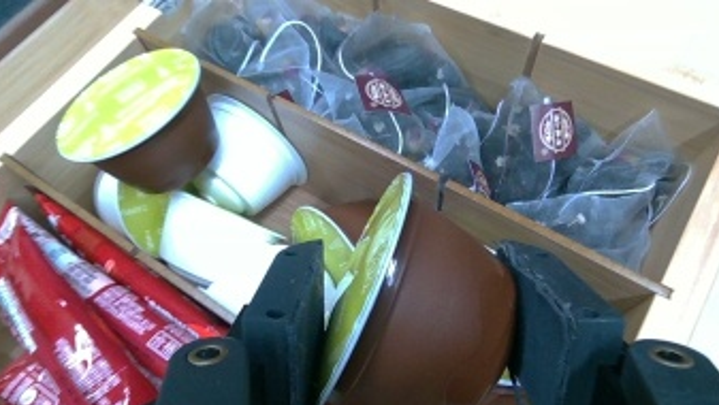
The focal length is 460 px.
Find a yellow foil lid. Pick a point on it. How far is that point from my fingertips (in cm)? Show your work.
Where the fingertips would meet: pixel (412, 286), depth ~ 11.4 cm
Yellow foil lid: pixel (126, 105), depth ~ 14.9 cm
Forward = object depth - fingertip depth = 14.9 - 11.4 = 3.5 cm
Right of the fingertips ~ -8.9 cm
Down from the fingertips ~ -5.6 cm
Distance = sqrt(forward**2 + right**2 + down**2) = sqrt(3.5**2 + (-8.9)**2 + (-5.6)**2) = 11.1 cm
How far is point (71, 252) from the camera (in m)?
0.16
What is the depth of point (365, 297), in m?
0.08
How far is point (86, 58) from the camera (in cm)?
18.1
